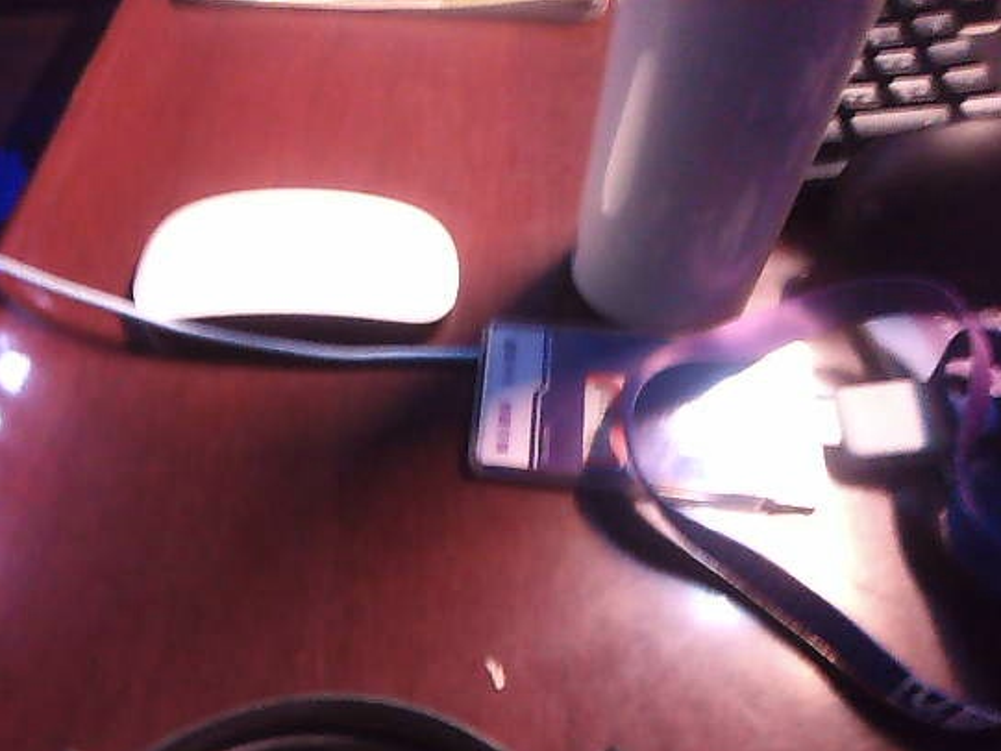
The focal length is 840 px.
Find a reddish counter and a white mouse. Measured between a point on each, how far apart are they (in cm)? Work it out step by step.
Reddish counter: pixel (245, 554), depth ~ 24.0 cm
White mouse: pixel (296, 258), depth ~ 29.6 cm
Offset in the image plane ~ 9.7 cm
Depth offset = 29.6 - 24.0 = 5.6 cm
Distance = sqrt(offset in the image plane**2 + depth offset**2) = sqrt(9.7**2 + 5.6**2) = 11.2 cm
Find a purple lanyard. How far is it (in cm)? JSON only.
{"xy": [820, 627], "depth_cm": 22.1}
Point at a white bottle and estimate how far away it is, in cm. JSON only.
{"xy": [709, 147], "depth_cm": 23.2}
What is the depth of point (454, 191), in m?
0.34
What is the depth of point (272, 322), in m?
0.28
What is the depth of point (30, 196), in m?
0.33
